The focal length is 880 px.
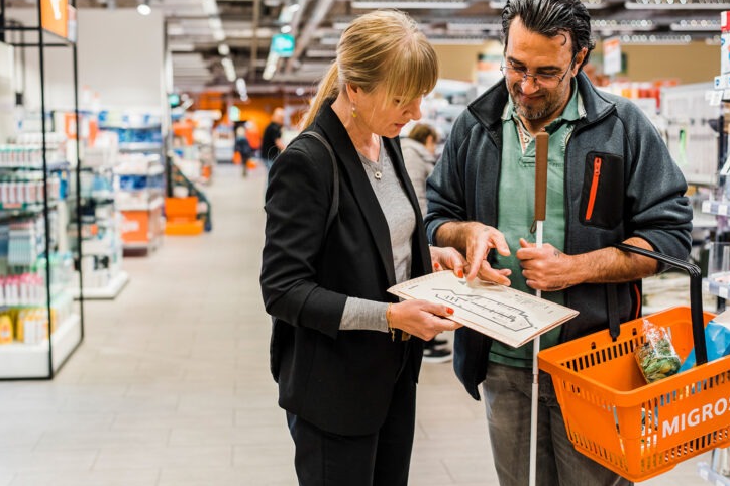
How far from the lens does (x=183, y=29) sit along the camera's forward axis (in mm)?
21296

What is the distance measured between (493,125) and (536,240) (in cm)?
38

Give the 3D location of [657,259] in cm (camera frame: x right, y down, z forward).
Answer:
(69, 4, 213)

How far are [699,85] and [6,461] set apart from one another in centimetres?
588

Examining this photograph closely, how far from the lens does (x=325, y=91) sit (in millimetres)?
2143

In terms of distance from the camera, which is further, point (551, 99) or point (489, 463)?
point (489, 463)

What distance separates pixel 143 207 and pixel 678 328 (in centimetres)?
1019

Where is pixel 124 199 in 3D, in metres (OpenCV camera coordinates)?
(-3.17, -0.58, 11.49)

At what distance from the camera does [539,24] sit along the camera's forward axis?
2068 mm

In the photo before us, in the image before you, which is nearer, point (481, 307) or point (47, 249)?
point (481, 307)

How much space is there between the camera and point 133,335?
750 centimetres

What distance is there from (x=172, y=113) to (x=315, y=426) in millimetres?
17623

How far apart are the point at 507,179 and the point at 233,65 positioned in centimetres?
3322

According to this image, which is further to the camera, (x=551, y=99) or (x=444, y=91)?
(x=444, y=91)

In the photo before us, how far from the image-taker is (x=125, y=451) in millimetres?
4793

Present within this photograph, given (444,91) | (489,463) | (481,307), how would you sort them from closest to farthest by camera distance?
(481,307) → (489,463) → (444,91)

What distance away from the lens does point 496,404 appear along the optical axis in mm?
2392

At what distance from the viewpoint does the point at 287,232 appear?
1941mm

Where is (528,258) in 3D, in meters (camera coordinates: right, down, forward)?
(0.38, 0.04, 2.09)

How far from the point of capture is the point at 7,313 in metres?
6.22

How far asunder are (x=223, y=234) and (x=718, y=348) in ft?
42.5

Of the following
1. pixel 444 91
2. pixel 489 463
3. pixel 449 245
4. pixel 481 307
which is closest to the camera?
pixel 481 307

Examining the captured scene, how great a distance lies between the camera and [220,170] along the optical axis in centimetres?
3646
